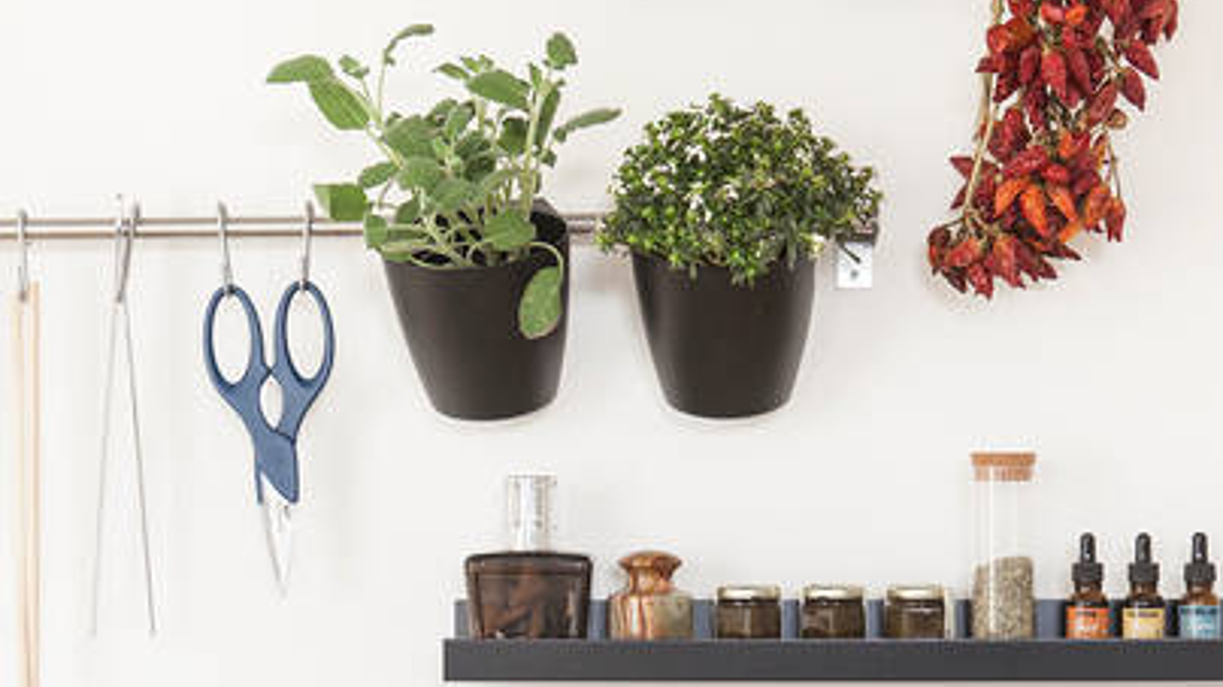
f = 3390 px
Operator: What's the minimum gripper opening that fits around the blue-handled scissors at (x=255, y=388)? Answer in m. Digits only.
Robot: 0.07
Operator: Not the pixel distance, the real one: how far is the blue-handled scissors at (x=255, y=388) from the dried chili pepper at (x=1061, y=43)? Answer in m. Digits only.
Robot: 0.59
Operator: Can you tell how far the blue-handled scissors at (x=255, y=388) is from the camera? Answer in m. Digits only.
Robot: 2.32
Operator: What's your best estimate of how long the metal utensil at (x=131, y=413) is? Answer in m. Digits only.
Robot: 0.30
